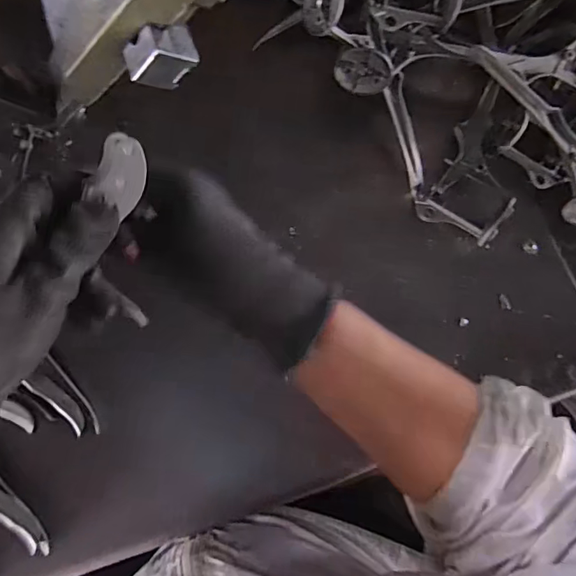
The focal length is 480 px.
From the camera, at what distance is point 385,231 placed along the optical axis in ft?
1.289

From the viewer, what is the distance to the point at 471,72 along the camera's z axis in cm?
41.7

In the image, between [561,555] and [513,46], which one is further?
[513,46]

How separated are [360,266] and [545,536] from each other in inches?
8.13

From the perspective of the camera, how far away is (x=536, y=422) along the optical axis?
0.258 meters

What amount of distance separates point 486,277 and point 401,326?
3.23 inches

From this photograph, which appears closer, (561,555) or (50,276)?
(50,276)

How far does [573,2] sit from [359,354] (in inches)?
15.32

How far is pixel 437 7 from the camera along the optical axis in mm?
367

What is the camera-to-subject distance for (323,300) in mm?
257

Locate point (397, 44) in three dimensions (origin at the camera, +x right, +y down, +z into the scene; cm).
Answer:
(8.9, -20.0, 37.6)

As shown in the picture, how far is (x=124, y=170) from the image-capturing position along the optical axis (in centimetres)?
22.4

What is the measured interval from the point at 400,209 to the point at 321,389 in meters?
0.189

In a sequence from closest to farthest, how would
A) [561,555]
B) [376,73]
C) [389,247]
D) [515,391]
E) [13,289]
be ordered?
[13,289], [561,555], [515,391], [376,73], [389,247]

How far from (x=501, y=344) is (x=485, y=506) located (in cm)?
17.4

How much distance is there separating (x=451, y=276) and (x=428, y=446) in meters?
0.170

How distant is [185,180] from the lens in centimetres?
26.2

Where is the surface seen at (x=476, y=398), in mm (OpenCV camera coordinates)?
(100, 57, 270)

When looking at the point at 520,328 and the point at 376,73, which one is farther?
the point at 520,328

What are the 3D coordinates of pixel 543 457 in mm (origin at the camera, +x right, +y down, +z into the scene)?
(124, 80, 252)

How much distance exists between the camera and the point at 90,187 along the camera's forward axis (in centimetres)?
22.4

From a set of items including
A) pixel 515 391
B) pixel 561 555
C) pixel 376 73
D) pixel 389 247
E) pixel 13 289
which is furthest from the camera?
pixel 389 247

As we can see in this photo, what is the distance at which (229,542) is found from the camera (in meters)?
0.371
